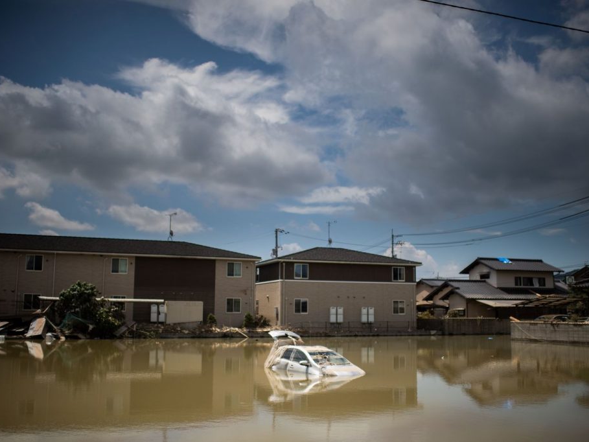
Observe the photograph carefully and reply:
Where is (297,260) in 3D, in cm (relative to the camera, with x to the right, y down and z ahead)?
(22, 324, 4519)

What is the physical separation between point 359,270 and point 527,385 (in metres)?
29.5

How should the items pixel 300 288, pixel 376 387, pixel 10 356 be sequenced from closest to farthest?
1. pixel 376 387
2. pixel 10 356
3. pixel 300 288

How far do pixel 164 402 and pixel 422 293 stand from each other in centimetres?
5433

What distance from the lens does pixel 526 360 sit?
1035 inches

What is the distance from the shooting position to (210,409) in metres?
13.5

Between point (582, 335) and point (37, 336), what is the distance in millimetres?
33972

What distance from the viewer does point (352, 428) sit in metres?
11.6

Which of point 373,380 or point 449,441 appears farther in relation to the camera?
point 373,380

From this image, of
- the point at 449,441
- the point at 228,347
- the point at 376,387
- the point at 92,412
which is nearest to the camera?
the point at 449,441

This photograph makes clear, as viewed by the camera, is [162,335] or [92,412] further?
[162,335]

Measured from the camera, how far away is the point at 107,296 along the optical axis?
4059 cm

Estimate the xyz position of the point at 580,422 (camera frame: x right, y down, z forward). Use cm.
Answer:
(643, 454, 1223)

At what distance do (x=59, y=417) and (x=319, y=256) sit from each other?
116 ft

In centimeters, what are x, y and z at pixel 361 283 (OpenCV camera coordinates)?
(578, 537, 4702)

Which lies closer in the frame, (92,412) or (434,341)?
(92,412)

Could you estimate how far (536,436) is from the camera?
10.9 m

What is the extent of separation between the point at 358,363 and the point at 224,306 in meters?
20.7

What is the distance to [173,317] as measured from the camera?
40.8m

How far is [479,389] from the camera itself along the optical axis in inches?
668

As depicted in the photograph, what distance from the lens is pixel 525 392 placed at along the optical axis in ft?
53.9

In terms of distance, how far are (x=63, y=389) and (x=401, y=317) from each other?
36.0 m

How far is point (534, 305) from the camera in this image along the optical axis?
4552 cm
